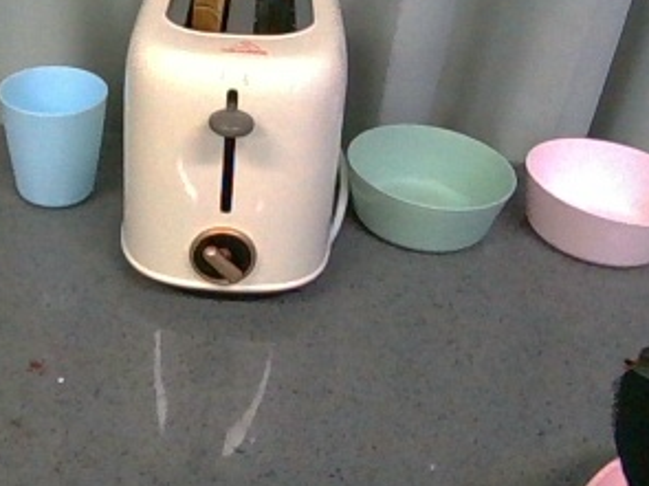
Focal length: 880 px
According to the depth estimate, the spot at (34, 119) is 56.6 cm from the camera.
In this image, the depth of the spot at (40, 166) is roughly 59.3 cm.
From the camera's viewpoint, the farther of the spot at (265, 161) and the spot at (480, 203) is the spot at (480, 203).
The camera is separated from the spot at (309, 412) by 48.7 cm.
